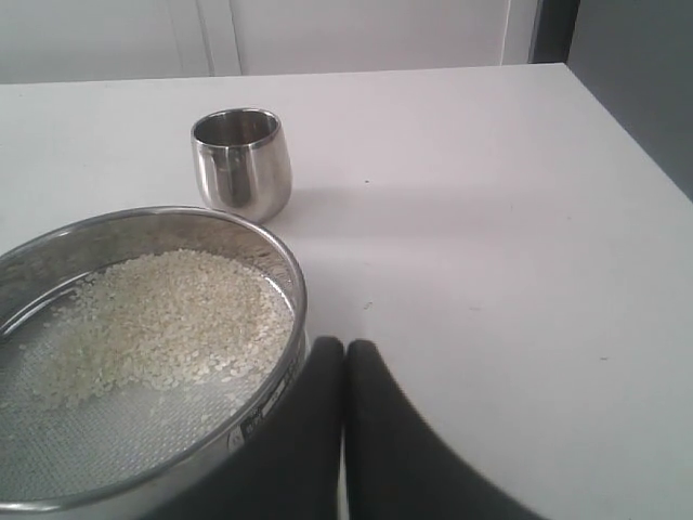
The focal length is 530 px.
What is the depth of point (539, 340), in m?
0.33
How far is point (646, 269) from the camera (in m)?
0.37
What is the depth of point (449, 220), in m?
0.43
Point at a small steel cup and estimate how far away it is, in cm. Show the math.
Location: (251, 173)
Edges: (196, 173), (288, 160)
Apparent span = sqrt((288 - 196)**2 + (173 - 160)**2) = 93 px
True span ~ 7.1 cm
Distance from the camera = focal length * true span / apparent span = 530 * 7.1 / 93 = 40.5 cm
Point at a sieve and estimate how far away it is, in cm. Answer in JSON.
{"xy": [109, 457], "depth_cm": 27.1}
